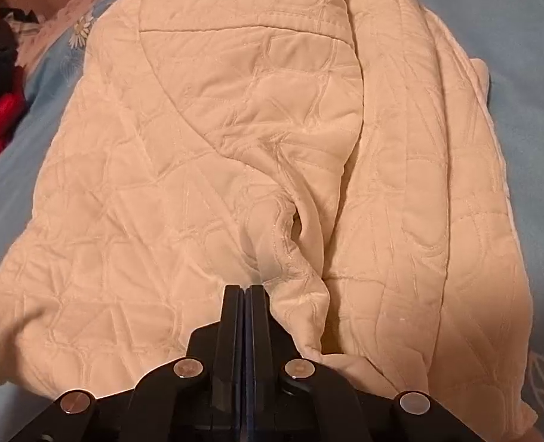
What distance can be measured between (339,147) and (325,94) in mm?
22

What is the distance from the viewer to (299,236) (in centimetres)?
11.1

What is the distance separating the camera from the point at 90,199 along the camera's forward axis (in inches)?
6.29

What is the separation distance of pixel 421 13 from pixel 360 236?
10.5 centimetres

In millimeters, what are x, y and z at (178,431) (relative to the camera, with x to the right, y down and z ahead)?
(-18, 43, 64)

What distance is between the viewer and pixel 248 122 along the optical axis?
13.4cm

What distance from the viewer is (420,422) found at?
60mm

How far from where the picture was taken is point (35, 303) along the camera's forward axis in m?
0.14

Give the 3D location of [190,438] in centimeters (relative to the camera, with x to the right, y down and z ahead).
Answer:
(-1.6, 4.5, 6.5)

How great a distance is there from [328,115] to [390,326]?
76mm

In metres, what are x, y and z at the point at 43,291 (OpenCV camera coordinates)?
(-0.101, 0.033, 0.139)

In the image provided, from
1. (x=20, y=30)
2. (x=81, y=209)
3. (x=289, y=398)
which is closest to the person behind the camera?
(x=289, y=398)

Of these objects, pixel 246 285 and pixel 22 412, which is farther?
pixel 22 412

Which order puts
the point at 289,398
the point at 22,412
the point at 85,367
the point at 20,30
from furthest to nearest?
the point at 20,30, the point at 22,412, the point at 85,367, the point at 289,398

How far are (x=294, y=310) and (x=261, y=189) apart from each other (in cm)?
4.0

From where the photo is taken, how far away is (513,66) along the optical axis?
0.15 m

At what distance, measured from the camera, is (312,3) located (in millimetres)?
132

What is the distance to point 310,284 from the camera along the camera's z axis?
0.10 metres

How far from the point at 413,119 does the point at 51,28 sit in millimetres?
1133

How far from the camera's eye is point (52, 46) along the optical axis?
0.56 m

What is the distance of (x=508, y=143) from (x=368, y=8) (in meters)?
0.09

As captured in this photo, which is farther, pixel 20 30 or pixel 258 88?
pixel 20 30

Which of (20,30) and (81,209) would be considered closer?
(81,209)
